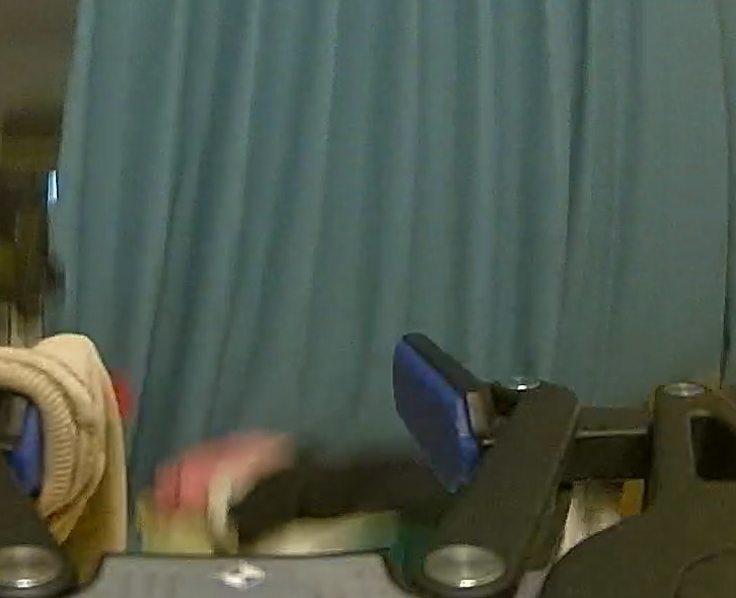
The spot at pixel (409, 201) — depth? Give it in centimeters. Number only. 160.2
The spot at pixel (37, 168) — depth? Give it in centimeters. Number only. 160.6
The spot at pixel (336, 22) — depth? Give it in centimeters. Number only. 153.3
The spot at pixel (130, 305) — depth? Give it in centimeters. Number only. 147.4
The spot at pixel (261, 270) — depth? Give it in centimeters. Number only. 156.8
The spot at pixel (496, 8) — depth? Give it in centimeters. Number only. 161.6
